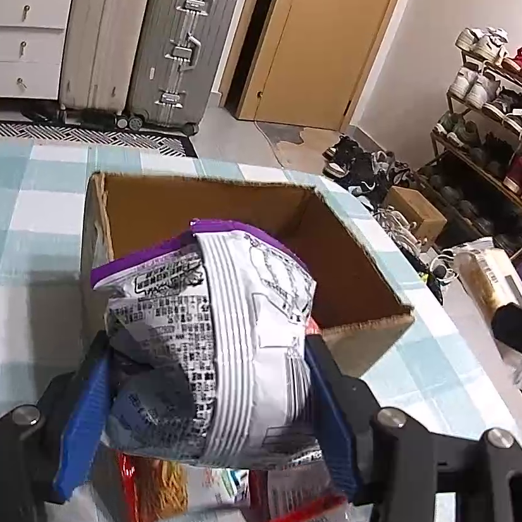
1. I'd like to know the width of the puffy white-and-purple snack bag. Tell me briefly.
roughly 0.054 meters
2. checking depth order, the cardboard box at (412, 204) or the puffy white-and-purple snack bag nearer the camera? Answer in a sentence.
The puffy white-and-purple snack bag is closest.
